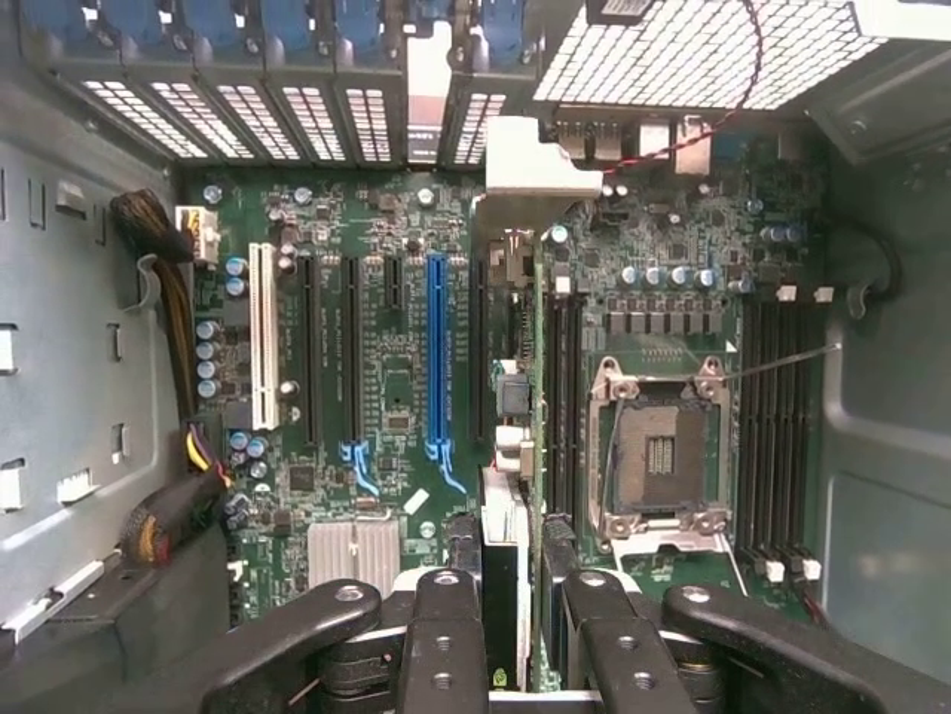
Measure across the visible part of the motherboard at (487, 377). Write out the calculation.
True span ≈ 27.2 cm
Endpoints: (199, 397), (740, 360)
Span in the image = √((740 − 199)² + (397 − 360)²) = 542 px
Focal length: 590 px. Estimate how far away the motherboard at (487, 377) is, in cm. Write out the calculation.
Distance = focal length × true span ÷ span in the image = 590 × 27.2 ÷ 542 = 29.6 cm
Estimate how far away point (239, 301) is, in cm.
27.6
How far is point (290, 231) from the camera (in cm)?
28.0
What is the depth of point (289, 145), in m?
0.245
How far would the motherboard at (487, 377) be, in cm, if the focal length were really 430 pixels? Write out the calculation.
Distance = focal length × true span ÷ span in the image = 430 × 27.2 ÷ 542 = 21.6 cm
